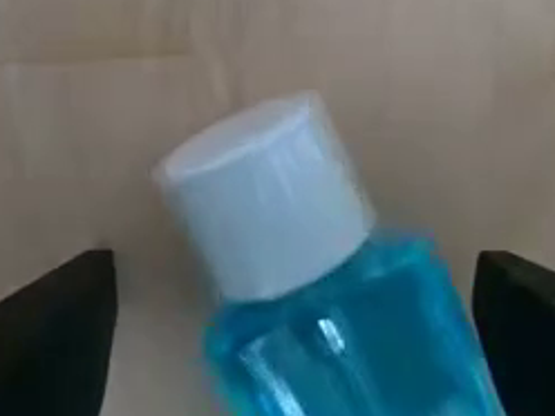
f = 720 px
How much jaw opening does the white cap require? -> About 0.024 m
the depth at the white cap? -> About 0.093 m
